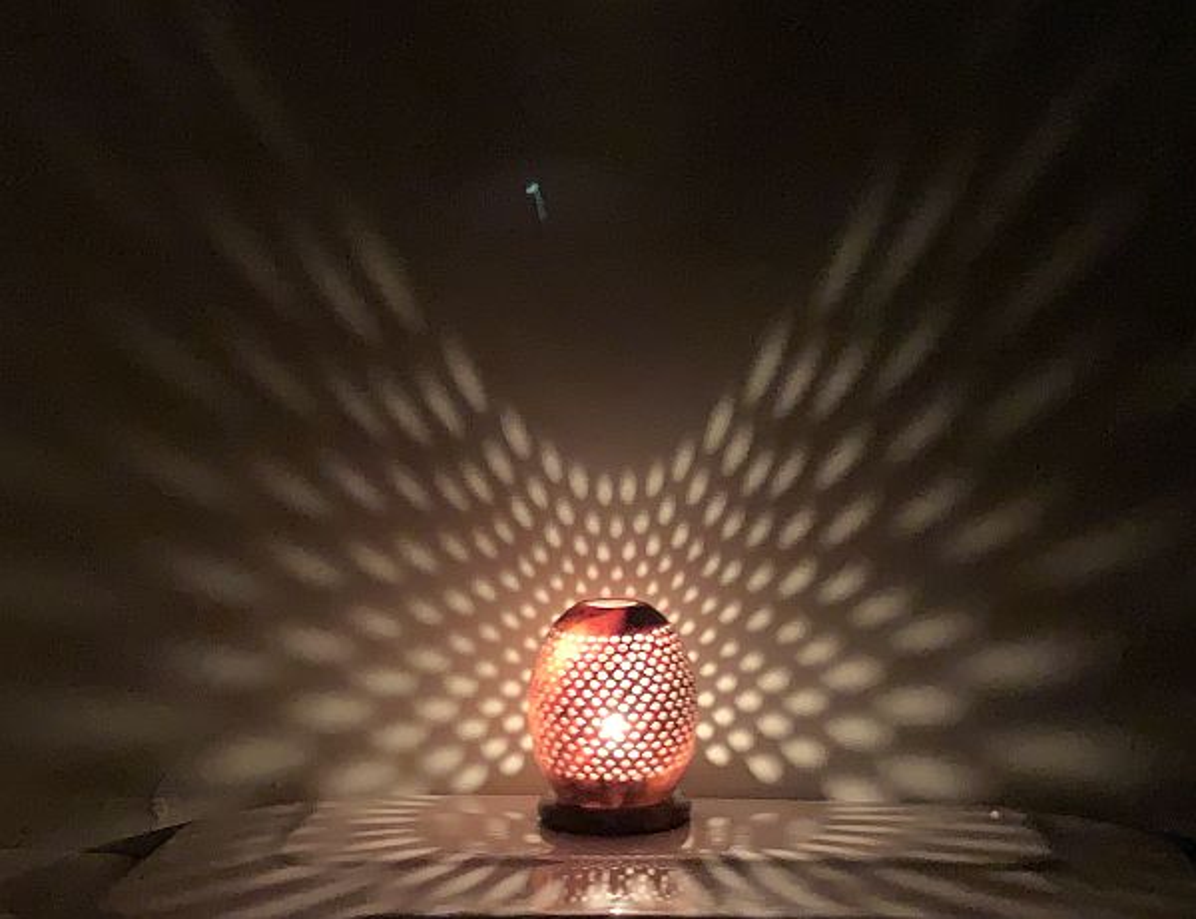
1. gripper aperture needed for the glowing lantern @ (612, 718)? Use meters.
0.11 m
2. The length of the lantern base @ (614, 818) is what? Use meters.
0.10 m
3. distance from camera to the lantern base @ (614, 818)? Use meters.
1.56 m
